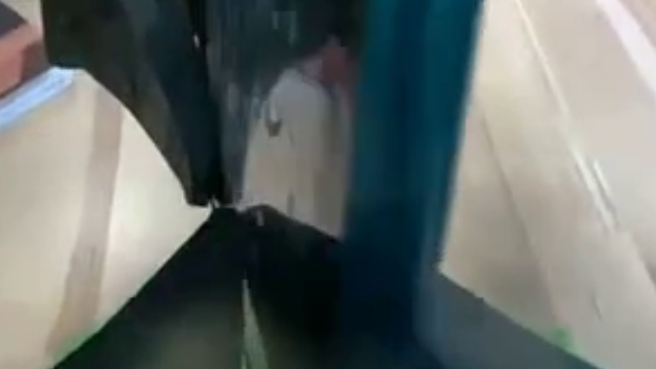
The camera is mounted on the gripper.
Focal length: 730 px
**Question:** i need the depth for the spot at pixel <545, 291>
Report lengths in cm. Roughly is fine.
**Answer:** About 32 cm.

**Question:** please estimate depth for the spot at pixel <558, 202>
Report lengths in cm. Roughly is fine.
**Answer:** About 36 cm.

**Question:** Estimate the distance from the camera to the spot at pixel <124, 249>. Report lengths in cm. Roughly is fine.
**Answer:** About 32 cm.

**Question:** Does the spot at pixel <641, 117> appear closer to the camera than the spot at pixel <95, 215> in this picture?
**Answer:** Nope.

